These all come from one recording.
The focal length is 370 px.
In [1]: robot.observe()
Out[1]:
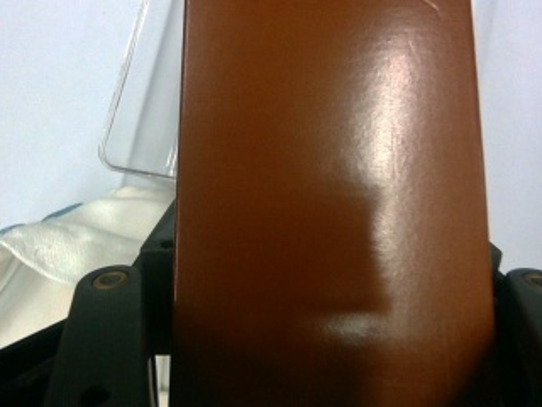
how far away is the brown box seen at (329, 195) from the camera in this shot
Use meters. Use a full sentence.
The distance from the camera to the brown box seen at (329, 195) comes out to 0.071 metres.
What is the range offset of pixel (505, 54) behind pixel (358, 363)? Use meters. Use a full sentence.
Depth-wise, pixel (505, 54) exceeds pixel (358, 363) by 0.164 metres.
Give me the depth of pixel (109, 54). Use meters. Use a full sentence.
From where the picture was taken, pixel (109, 54) is about 0.277 metres away.
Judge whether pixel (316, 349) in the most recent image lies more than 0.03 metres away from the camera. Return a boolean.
True
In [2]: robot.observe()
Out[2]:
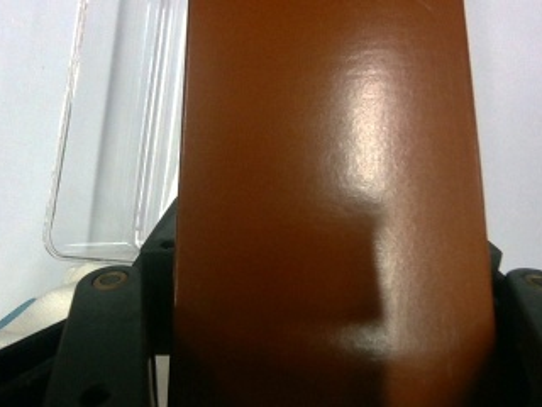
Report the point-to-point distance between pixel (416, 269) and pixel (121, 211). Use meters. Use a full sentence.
Pixel (121, 211) lies at a distance from pixel (416, 269) of about 0.211 metres.
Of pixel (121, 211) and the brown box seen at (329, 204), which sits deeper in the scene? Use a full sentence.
Comparing the brown box seen at (329, 204) and pixel (121, 211), the more distant object is pixel (121, 211).
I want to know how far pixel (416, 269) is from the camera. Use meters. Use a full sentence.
Relative to the camera, pixel (416, 269) sits at a depth of 0.069 metres.
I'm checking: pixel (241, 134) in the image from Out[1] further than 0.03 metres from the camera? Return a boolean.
True
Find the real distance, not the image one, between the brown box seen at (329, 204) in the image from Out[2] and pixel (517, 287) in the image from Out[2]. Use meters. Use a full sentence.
The real-world distance between the brown box seen at (329, 204) in the image from Out[2] and pixel (517, 287) in the image from Out[2] is approximately 0.040 metres.
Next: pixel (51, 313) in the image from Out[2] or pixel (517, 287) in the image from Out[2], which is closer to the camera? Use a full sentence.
Looking at pixel (51, 313) in the image from Out[2] and pixel (517, 287) in the image from Out[2], what sits nearer the lens is pixel (517, 287) in the image from Out[2].
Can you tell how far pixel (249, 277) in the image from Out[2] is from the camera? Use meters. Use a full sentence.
The distance between the lens and pixel (249, 277) in the image from Out[2] is 0.069 metres.
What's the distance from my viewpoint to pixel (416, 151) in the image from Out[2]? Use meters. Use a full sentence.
By my estimate, pixel (416, 151) in the image from Out[2] is 0.071 metres from the camera.
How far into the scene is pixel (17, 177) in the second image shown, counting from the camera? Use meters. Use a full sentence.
In camera coordinates, pixel (17, 177) in the second image shown has a depth of 0.255 metres.
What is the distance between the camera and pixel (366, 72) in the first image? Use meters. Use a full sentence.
The picture puts pixel (366, 72) in the first image at a depth of 0.073 metres.
